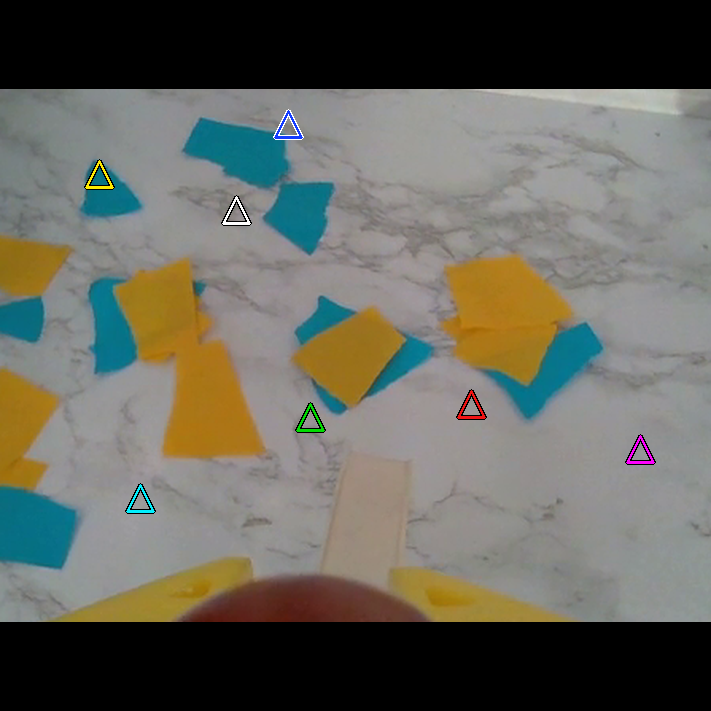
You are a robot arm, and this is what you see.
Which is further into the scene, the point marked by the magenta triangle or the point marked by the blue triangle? The point marked by the blue triangle
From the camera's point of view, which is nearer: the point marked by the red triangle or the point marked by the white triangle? The point marked by the red triangle
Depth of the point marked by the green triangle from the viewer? ~35.7 centimeters
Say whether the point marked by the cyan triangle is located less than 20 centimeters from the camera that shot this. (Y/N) N
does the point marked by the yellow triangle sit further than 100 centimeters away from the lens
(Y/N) N
